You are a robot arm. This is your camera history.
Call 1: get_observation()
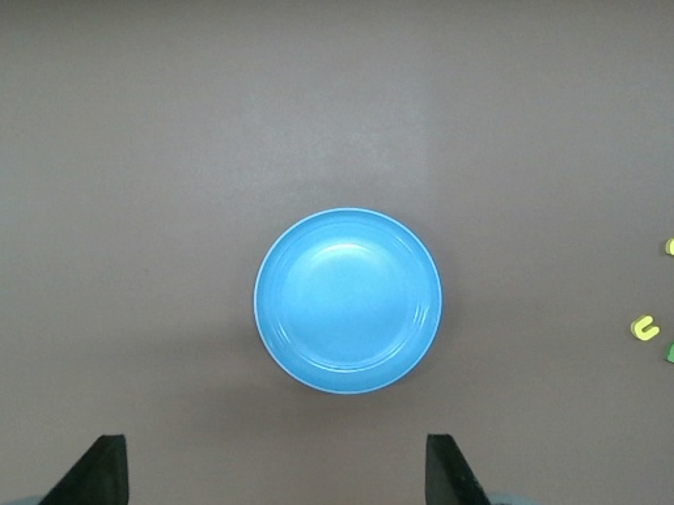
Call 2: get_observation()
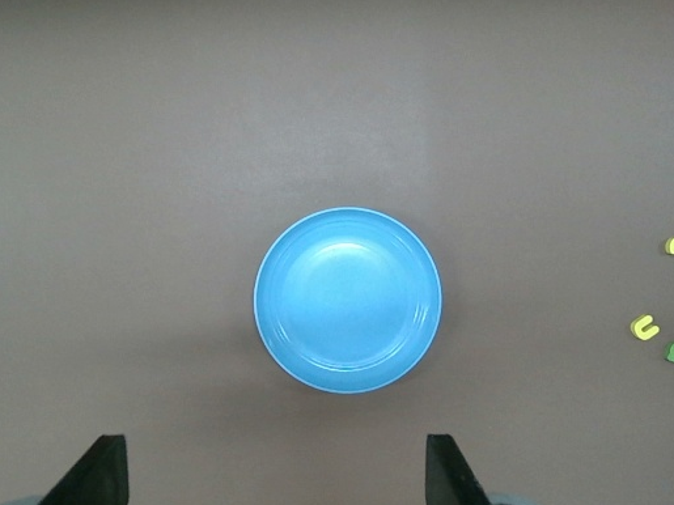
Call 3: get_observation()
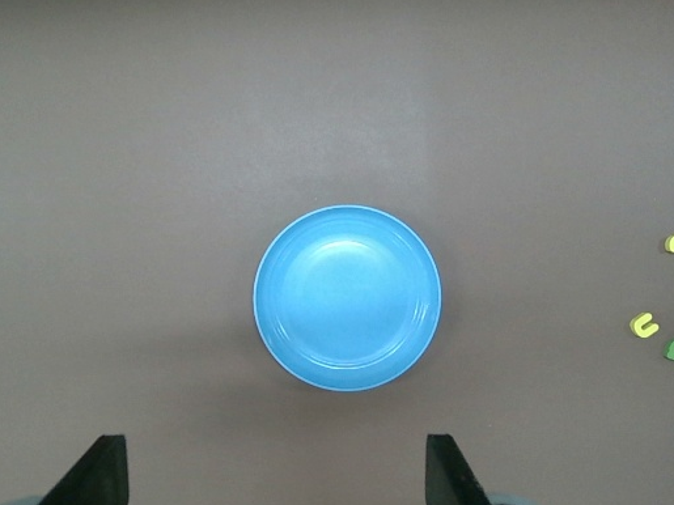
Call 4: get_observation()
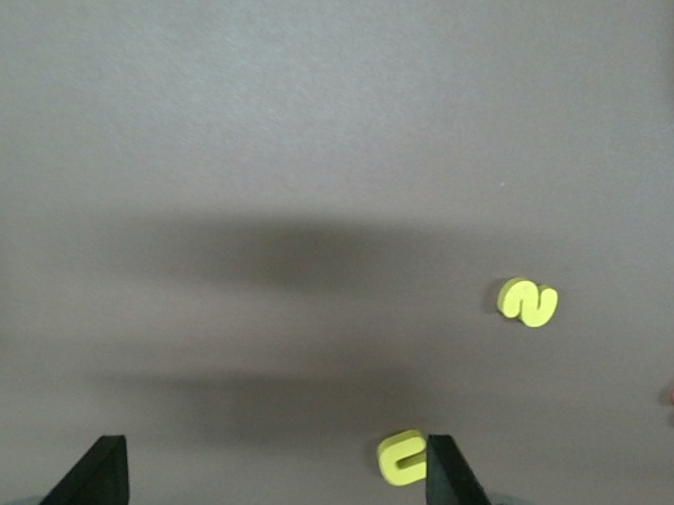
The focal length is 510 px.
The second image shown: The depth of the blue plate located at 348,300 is 552mm.
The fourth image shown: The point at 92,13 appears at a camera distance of 202mm.
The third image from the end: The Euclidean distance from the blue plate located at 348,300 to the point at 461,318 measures 126mm.
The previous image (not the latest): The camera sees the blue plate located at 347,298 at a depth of 551mm.
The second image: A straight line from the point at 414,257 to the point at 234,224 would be 195mm long.
